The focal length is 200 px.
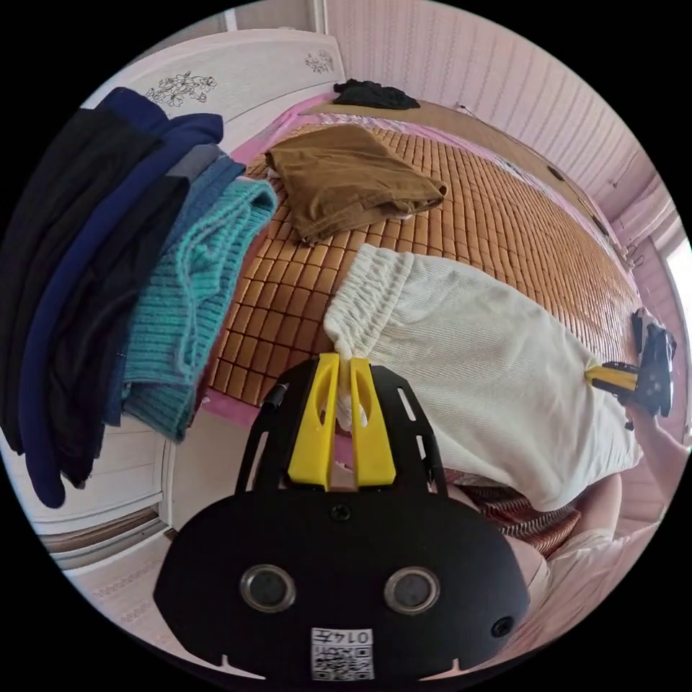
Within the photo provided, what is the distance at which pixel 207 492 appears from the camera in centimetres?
64.5

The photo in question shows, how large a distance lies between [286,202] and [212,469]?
3.202 ft

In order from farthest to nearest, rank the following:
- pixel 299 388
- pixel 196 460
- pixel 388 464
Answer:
pixel 196 460 → pixel 299 388 → pixel 388 464

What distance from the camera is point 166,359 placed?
113 millimetres

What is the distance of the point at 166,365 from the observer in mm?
114

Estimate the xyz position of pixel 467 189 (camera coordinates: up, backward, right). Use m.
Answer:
(0.352, -0.308, 0.260)

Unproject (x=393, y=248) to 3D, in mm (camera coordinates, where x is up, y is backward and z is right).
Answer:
(146, -260, 65)

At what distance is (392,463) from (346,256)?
0.852 ft

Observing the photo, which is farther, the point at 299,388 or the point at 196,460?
the point at 196,460

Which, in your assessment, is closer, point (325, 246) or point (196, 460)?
point (325, 246)

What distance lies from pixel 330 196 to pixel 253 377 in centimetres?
25.8

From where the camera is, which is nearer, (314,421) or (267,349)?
(314,421)

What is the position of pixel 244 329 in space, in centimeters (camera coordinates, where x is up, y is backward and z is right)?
(2.9, -23.7, -13.1)

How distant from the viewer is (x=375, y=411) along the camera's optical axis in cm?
8.4

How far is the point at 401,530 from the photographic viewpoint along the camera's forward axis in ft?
0.133

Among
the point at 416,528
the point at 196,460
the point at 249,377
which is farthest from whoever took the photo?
the point at 196,460

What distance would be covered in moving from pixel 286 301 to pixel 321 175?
209mm

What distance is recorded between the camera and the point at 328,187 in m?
0.229

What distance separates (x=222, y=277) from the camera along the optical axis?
6.00 inches

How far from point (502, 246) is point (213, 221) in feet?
1.392

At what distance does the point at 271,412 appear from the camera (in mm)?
80

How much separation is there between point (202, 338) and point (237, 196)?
0.122 metres

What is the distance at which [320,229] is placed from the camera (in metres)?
0.240
